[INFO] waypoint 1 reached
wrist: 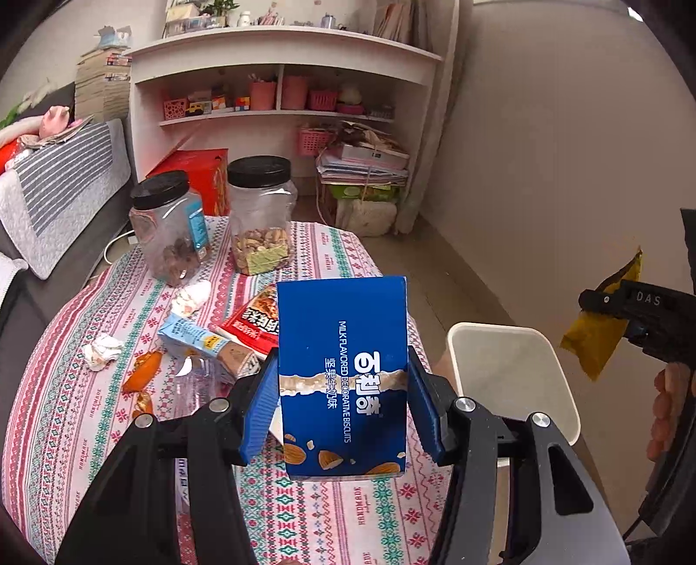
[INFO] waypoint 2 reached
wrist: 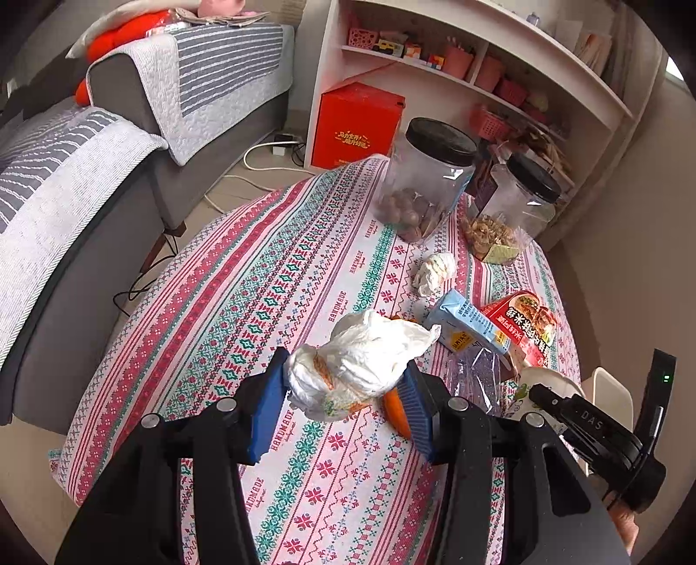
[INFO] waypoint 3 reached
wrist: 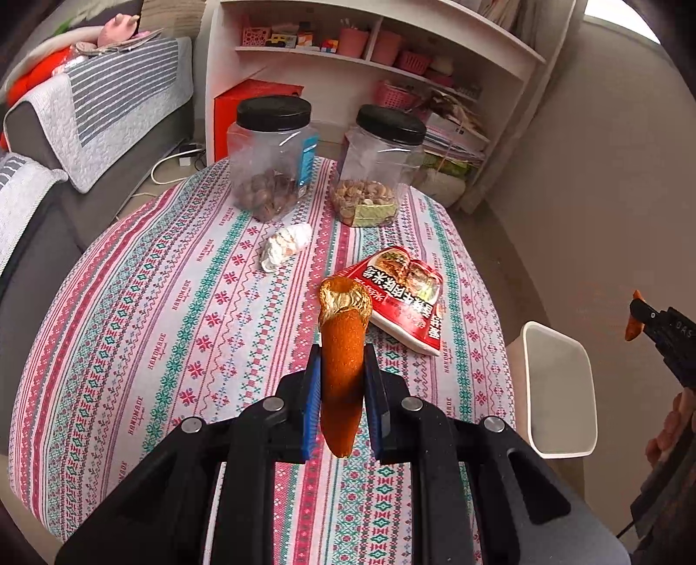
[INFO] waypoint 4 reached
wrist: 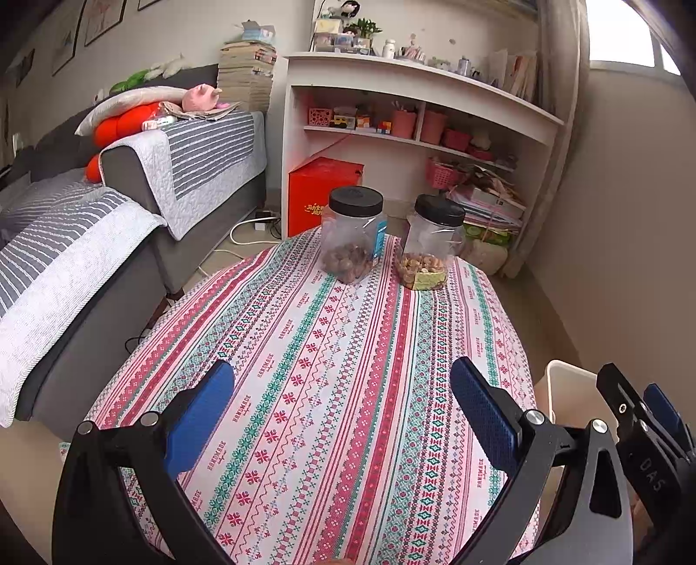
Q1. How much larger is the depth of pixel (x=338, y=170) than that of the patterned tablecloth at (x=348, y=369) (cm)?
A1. roughly 69.1 centimeters

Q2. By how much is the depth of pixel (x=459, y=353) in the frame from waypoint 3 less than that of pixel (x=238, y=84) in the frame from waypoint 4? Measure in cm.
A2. 49.2 centimeters

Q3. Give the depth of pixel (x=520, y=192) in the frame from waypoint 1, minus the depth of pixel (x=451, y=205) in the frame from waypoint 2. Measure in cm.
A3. 25.2 centimeters

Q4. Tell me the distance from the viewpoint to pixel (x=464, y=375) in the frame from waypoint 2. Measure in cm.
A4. roughly 26.0 centimeters

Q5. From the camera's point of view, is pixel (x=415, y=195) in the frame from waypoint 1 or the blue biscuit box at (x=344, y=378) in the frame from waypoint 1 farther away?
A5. pixel (x=415, y=195) in the frame from waypoint 1

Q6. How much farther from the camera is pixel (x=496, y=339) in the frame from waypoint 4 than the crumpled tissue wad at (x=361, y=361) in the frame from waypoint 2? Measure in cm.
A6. 33.3 centimeters

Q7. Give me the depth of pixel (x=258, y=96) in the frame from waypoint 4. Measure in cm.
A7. roughly 89.9 centimeters

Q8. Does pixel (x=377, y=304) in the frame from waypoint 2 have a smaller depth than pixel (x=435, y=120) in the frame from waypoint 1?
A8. yep

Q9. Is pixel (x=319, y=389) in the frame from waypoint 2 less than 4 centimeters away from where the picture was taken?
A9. nope

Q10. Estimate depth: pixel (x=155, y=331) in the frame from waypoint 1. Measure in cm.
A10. roughly 29.8 centimeters

